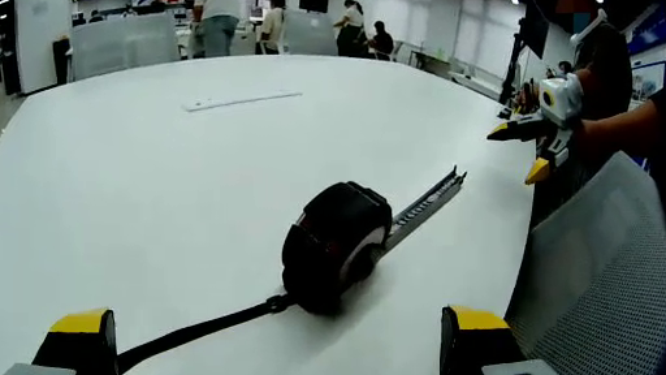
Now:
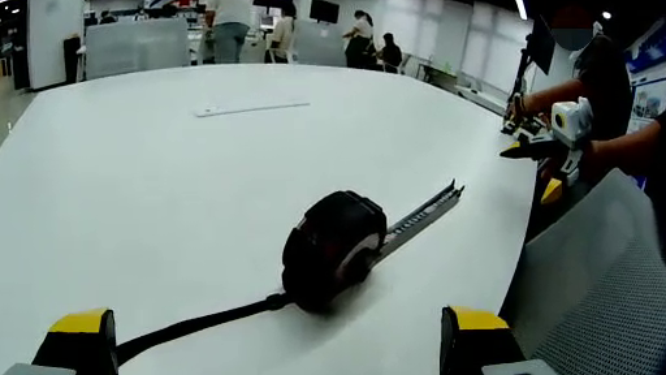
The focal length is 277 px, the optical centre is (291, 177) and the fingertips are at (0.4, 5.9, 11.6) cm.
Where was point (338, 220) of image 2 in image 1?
[341, 215]
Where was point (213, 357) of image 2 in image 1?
[216, 364]
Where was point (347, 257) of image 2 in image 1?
[352, 254]
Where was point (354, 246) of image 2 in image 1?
[359, 242]
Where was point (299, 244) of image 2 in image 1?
[300, 241]
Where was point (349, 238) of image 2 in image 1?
[354, 234]
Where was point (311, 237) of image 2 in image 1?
[312, 234]
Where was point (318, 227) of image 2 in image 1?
[318, 223]
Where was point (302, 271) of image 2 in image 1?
[303, 270]
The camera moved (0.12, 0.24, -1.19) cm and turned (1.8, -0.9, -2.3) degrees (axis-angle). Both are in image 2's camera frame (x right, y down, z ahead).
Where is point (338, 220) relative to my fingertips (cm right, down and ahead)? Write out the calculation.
In image 1: (341, 215)
Lens distortion: small
With the camera's turn undone = (341, 215) rotated by (-1.8, 0.9, 2.3) degrees = (344, 226)
Parallax in x = 344 − 338 = 6 px, too small to triangulate
Depth by eye ≈ 18.5 cm
Right of the camera = (x − centre x) × depth / focal length = (338 − 291) × 18.5 / 277 = 3.1 cm
Down from the camera = (y − centre y) × depth / focal length = (220 − 177) × 18.5 / 277 = 2.9 cm
From the fingertips = (right, down, depth) − fingertips = (3.1, 2.9, 18.5) − (0.4, 5.9, 11.6) = (2.7, -3.0, 6.9) cm
Between the fingers? no
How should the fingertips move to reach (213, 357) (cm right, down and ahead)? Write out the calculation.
In image 1: (216, 364)
Lens distortion: too large to triangulate
Depth by eye ≈ 15.5 cm
Right of the camera ≈ -5.3 cm
Down from the camera ≈ 12.3 cm
From the fingertips = (right, down, depth) − fingertips = (-5.3, 12.3, 15.5) − (0.4, 5.9, 11.6) = (-5.7, 6.4, 3.9) cm
Between the fingers? no
